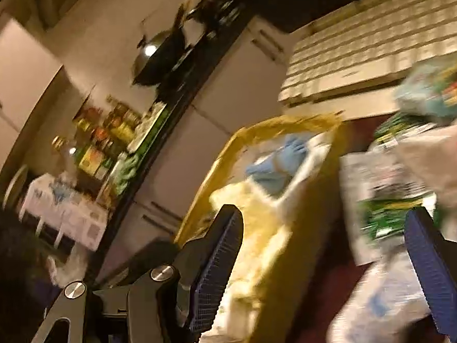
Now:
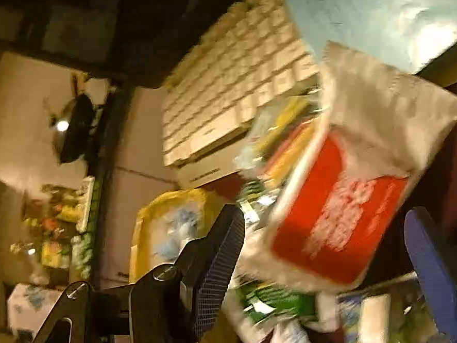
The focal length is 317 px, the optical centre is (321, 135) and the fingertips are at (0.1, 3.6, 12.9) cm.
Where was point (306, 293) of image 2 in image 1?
[448, 207]
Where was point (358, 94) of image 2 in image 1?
out of view
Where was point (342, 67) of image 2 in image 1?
out of view
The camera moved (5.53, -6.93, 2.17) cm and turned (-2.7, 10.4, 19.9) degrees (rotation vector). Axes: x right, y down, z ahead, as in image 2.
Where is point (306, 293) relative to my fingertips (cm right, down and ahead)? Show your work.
Same point in image 1: (448, 207)
Lens distortion: too large to triangulate
Depth by eye ≈ 16.4 cm
Right of the camera ≈ -0.8 cm
Down from the camera ≈ 9.0 cm
From the fingertips = (right, down, depth) − fingertips = (-0.8, 9.0, 16.4) − (0.1, 3.6, 12.9) = (-0.9, 5.4, 3.5) cm
If I closed now, would that point be between the fingertips? no
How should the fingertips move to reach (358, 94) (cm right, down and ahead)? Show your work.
Same point in image 1: out of view, so can't triangulate
Depth by eye ≈ 13.0 cm
Right of the camera = (x − centre x) × depth / focal length = (358 − 321) × 13.0 / 317 = 1.5 cm
Down from the camera = (y − centre y) × depth / focal length = (94 − 135) × 13.0 / 317 = -1.7 cm
From the fingertips = (right, down, depth) − fingertips = (1.5, -1.7, 13.0) − (0.1, 3.6, 12.9) = (1.4, -5.3, 0.1) cm
If I closed now, would that point be between the fingertips? no
